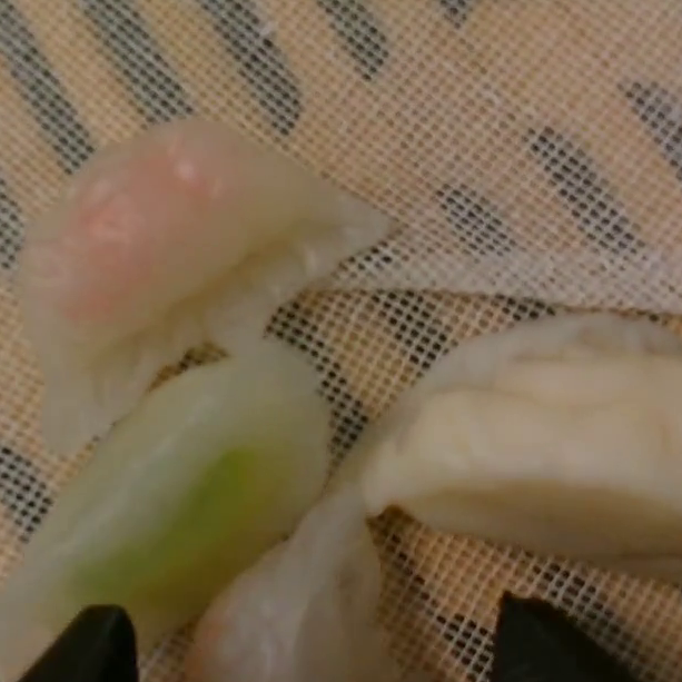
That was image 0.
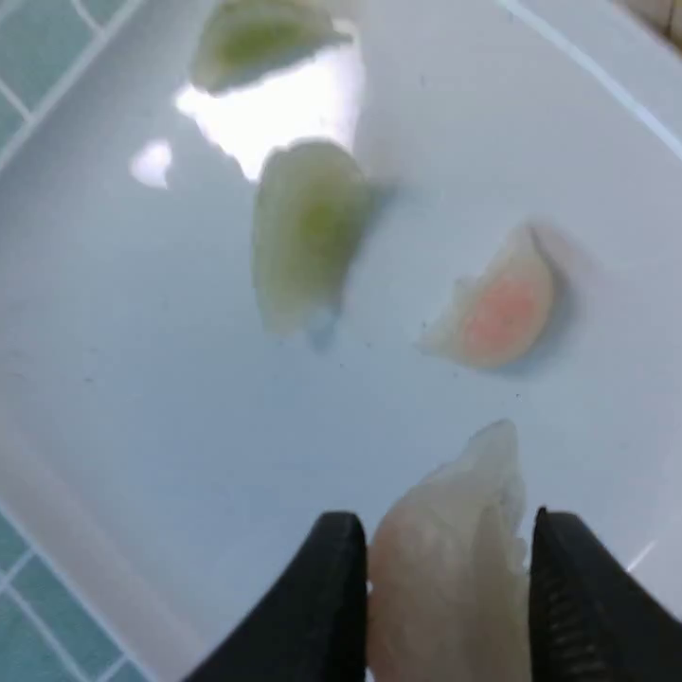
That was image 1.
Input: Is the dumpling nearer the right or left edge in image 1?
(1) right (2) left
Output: 1
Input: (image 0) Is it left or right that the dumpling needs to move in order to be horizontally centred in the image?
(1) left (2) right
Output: 2
